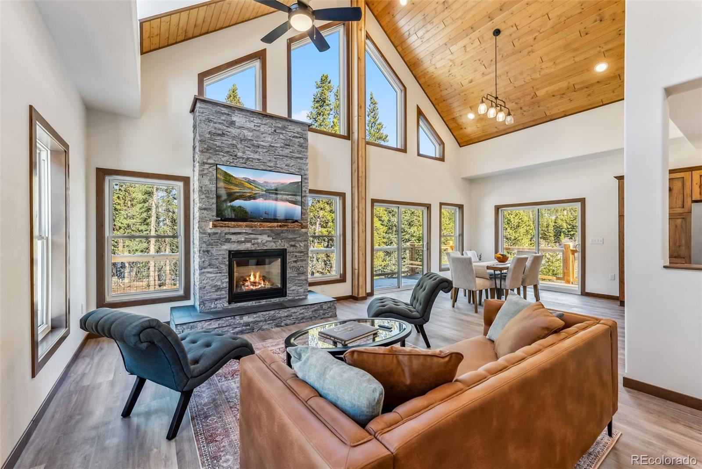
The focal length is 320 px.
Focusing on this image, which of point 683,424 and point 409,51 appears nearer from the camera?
point 683,424

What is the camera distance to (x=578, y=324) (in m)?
1.92

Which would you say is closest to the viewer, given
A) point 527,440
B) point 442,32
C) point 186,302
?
point 527,440

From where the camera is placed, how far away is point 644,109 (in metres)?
2.67

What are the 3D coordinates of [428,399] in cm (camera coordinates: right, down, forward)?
(27, 57, 111)

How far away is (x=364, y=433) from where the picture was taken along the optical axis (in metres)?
0.92

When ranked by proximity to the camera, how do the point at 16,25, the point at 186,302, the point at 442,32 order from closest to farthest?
the point at 16,25 → the point at 186,302 → the point at 442,32

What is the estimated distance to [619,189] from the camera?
5.75 meters

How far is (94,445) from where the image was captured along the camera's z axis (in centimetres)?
202

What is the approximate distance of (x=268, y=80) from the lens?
17.7 feet

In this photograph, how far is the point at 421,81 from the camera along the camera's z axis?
7418 millimetres

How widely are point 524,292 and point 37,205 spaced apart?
264 inches

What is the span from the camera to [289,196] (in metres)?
4.99

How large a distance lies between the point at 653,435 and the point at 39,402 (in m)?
4.22

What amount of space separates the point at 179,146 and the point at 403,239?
4.80 metres

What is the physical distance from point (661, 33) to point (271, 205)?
4.49m

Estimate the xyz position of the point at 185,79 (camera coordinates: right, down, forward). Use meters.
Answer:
(-2.44, -2.29, 4.71)

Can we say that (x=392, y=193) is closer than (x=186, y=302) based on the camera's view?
No

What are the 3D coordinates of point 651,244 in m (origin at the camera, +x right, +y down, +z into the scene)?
(2.45, 0.08, 2.61)

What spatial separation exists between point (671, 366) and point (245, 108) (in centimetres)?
535

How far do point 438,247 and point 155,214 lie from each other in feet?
19.5

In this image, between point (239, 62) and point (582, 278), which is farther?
point (582, 278)

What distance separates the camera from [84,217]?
3.93 meters
